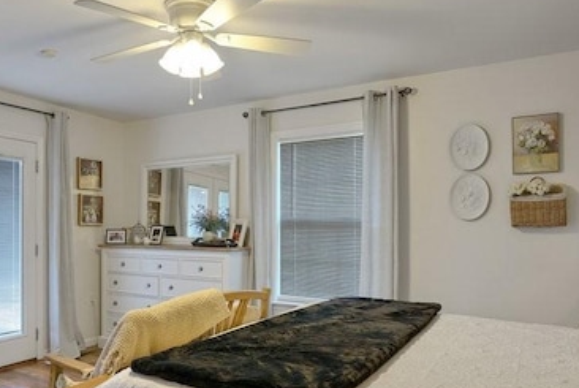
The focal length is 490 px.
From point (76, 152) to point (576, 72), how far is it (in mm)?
4197

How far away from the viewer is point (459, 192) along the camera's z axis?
3919 millimetres

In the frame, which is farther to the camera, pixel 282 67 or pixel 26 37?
pixel 282 67

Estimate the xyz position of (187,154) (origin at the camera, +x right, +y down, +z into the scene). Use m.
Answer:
(-1.07, -0.40, 4.94)

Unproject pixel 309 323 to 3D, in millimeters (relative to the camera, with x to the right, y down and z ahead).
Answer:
(82, 612, 2300)

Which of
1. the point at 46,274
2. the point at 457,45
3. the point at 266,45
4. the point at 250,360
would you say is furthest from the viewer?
the point at 46,274

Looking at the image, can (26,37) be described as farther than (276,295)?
No

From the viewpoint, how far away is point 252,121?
453 centimetres

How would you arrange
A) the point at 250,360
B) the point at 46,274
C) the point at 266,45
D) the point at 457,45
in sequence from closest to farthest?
the point at 250,360 < the point at 266,45 < the point at 457,45 < the point at 46,274

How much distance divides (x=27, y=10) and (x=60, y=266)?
255 cm

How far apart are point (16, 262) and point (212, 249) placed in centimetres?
178

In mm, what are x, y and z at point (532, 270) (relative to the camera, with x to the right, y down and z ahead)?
(1680, 547, 3724)

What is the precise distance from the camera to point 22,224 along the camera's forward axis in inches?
162

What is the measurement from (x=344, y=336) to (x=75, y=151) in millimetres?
3688

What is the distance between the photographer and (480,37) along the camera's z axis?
3317 mm

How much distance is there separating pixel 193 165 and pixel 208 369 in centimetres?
360

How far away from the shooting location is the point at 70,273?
4.37 m

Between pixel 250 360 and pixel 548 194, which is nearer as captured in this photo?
pixel 250 360

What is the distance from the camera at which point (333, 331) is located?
213 cm

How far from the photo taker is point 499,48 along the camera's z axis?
3.54 meters

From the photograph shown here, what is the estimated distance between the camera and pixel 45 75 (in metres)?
3.60

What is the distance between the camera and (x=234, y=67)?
12.0ft

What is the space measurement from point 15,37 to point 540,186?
3.62m
